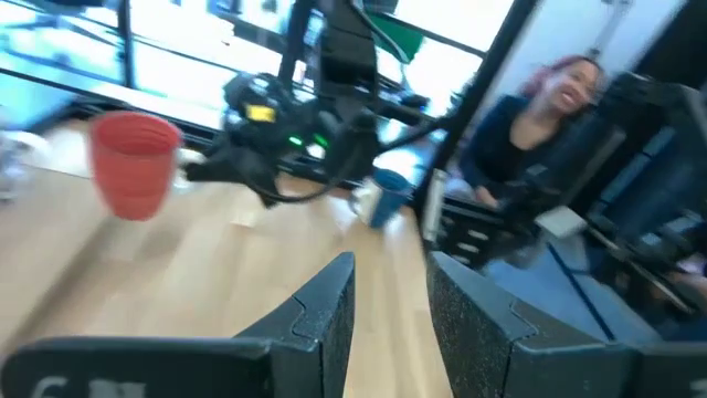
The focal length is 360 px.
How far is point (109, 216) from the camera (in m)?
0.47
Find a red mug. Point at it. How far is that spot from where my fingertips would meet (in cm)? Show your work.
Where the fingertips would meet: at (390, 265), depth ≈ 11.0 cm
Red mug: at (144, 133), depth ≈ 40.9 cm
Forward = object depth - fingertip depth = 40.9 - 11.0 = 29.9 cm
Right of the fingertips ≈ -25.5 cm
Down from the fingertips ≈ -9.9 cm
Distance = √(forward² + right² + down²) = √(29.9² + (-25.5)² + (-9.9)²) = 40.5 cm
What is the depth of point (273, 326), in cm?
6.2
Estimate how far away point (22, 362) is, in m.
0.04
